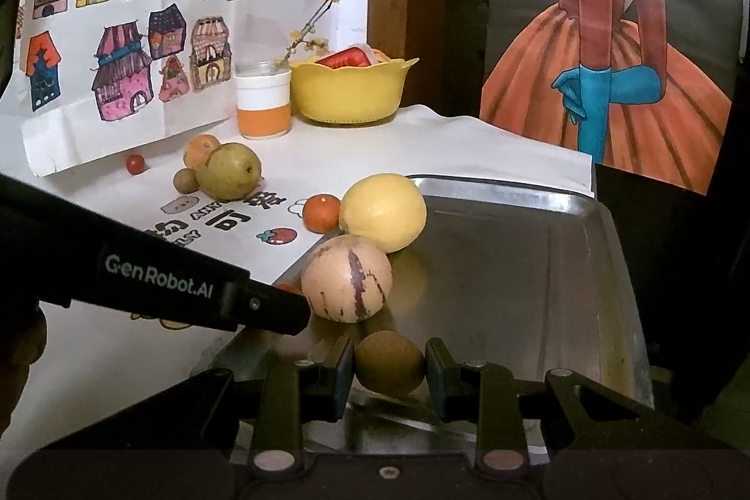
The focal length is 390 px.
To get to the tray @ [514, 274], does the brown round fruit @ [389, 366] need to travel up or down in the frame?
up
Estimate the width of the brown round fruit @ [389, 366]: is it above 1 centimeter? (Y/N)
Y
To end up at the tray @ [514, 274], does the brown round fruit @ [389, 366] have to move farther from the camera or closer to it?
farther
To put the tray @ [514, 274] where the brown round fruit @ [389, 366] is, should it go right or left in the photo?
left
